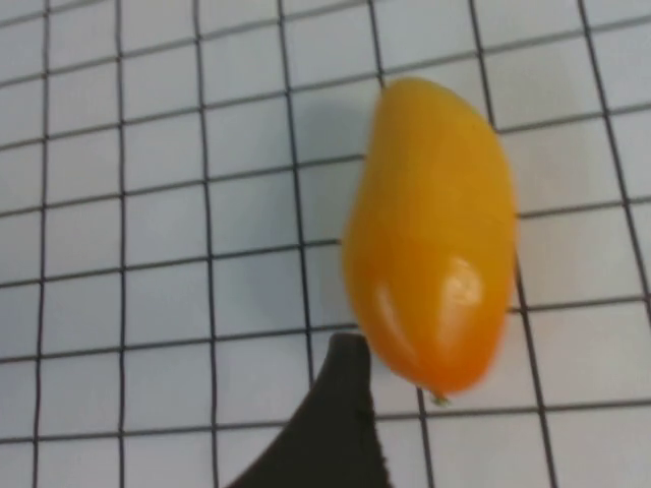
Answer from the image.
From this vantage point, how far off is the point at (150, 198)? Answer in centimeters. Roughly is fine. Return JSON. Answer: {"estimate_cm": 35}
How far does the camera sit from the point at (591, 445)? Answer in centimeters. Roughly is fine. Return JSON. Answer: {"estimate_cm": 26}
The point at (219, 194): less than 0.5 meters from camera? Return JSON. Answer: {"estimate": true}
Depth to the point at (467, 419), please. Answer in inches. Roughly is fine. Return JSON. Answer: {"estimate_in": 11}
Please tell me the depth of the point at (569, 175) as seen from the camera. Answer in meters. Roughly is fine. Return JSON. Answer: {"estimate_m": 0.28}
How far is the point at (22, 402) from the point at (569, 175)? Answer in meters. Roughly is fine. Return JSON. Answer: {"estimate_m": 0.31}
